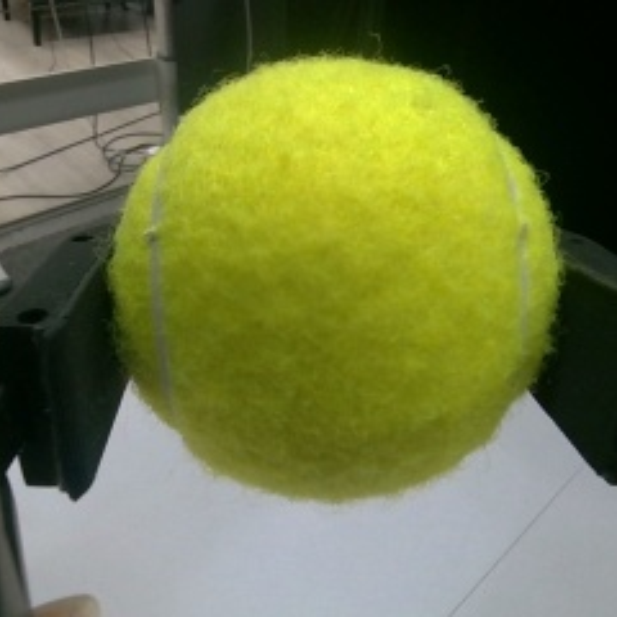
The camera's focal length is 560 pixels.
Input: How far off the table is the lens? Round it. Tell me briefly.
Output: The camera is 12 in above the table.
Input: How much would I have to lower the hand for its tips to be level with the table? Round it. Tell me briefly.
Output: To bring its tips level with the table, the hand must descend 9 in.
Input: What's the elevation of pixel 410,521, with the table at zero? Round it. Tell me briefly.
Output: Measured up from the table, pixel 410,521 is at 0 in.
